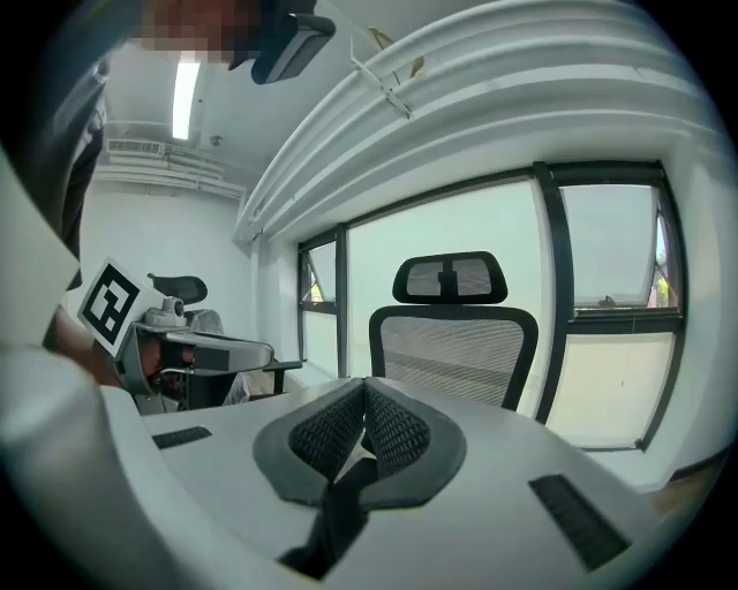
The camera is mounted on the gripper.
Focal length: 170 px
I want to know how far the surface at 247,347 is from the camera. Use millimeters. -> 141
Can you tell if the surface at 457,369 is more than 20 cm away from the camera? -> yes
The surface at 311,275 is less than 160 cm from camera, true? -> no
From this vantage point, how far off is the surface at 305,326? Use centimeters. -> 234.0
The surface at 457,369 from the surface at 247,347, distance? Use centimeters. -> 52.4
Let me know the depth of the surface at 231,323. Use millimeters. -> 2386
